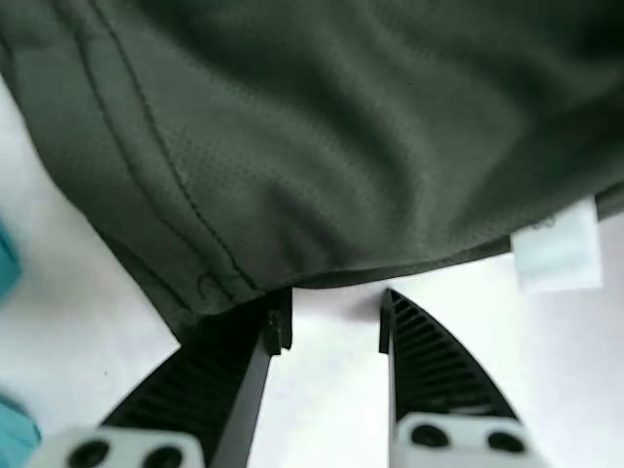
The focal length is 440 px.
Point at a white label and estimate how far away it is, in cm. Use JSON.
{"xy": [556, 254], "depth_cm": 11.3}
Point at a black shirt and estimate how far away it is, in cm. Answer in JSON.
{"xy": [342, 127], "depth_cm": 10.0}
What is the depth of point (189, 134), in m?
0.097
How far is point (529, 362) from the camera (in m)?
0.131
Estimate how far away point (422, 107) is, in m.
0.101
